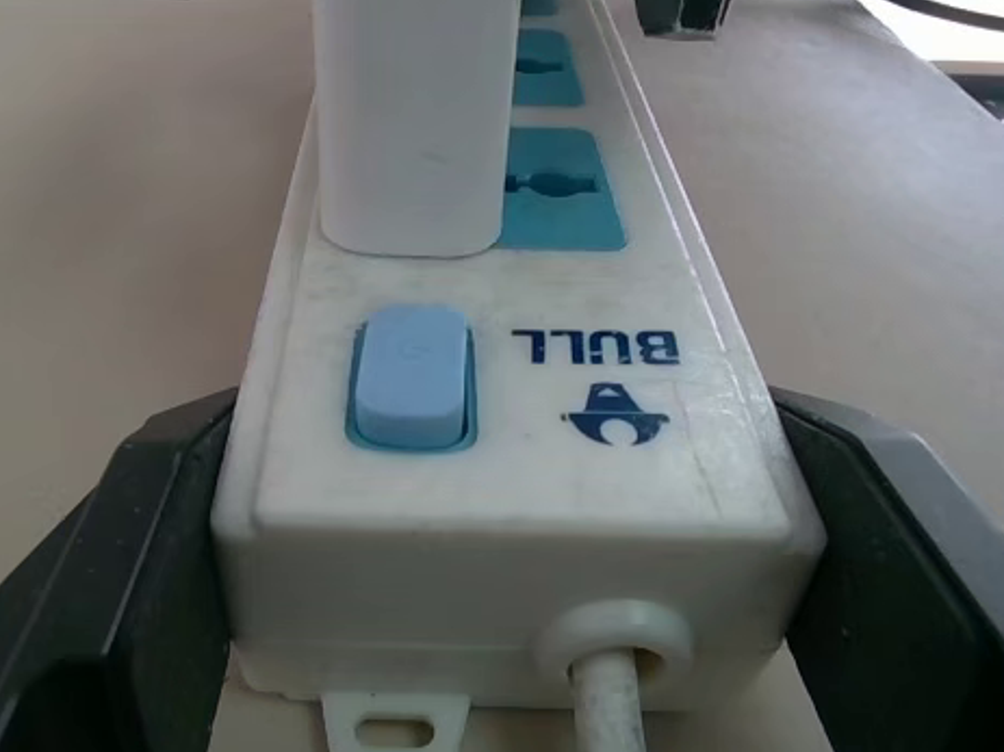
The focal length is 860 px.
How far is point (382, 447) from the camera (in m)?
0.083
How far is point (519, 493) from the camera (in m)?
0.079
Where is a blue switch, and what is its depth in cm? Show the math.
Location: (415, 362)
Endpoints: (354, 378), (469, 378)
Size in pixels = 469 - 354 = 115 px
Real size ~ 1.1 cm
Distance = focal length * real size / size in pixels = 860 * 1.1 / 115 = 8.2 cm
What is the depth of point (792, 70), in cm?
23.7
